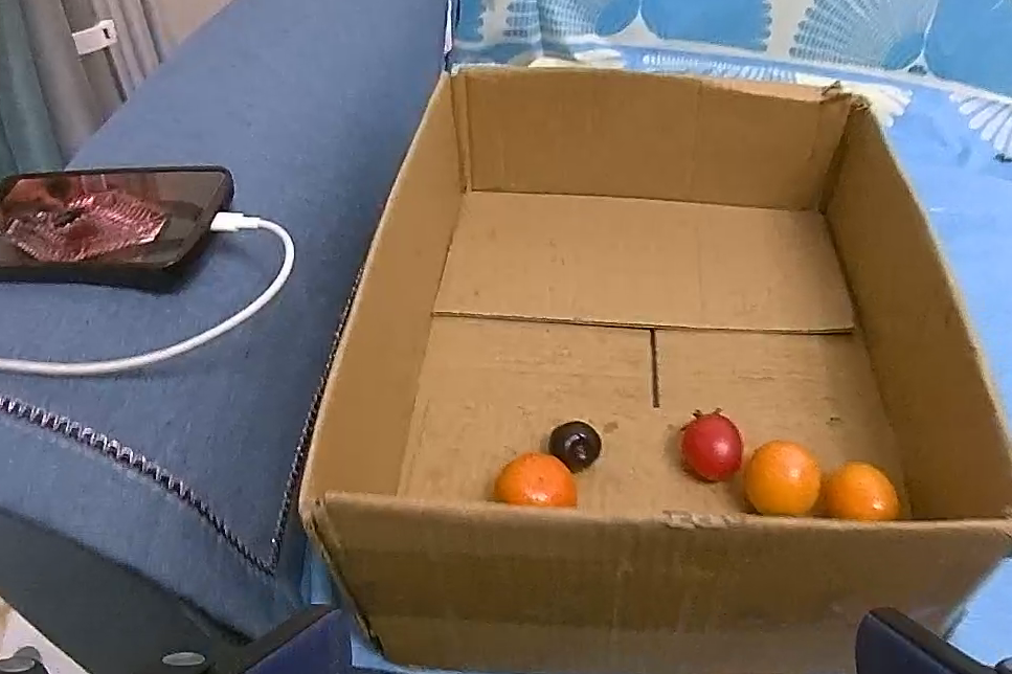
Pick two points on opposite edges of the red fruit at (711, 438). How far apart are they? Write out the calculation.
Physical span ≈ 3.4 cm
Endpoints: (709, 413), (715, 480)
Span in the image = sqrt((715 - 709)^2 + (480 - 413)^2) = 67 px
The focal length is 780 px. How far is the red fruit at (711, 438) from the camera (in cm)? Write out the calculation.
Distance from the camera = focal length * physical span / span in the image = 780 * 3.4 / 67 = 39.6 cm
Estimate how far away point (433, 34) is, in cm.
61.3
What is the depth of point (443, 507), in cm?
26.5
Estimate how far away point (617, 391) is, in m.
0.439
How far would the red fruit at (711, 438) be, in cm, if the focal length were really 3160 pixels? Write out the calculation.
Distance from the camera = focal length * physical span / span in the image = 3160 * 3.4 / 67 = 160.4 cm
